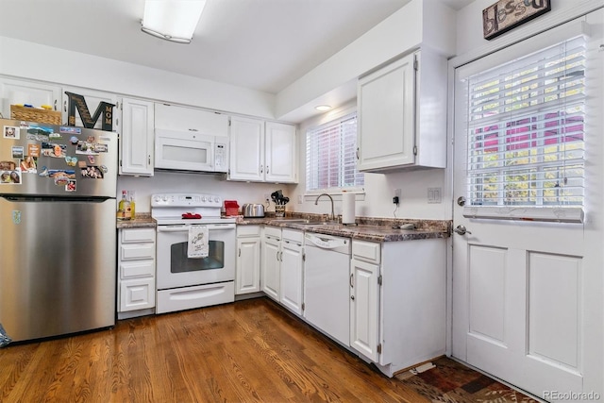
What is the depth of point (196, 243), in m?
2.979
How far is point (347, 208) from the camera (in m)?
2.670
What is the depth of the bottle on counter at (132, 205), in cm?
320.7
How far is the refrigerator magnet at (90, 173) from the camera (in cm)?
247.9
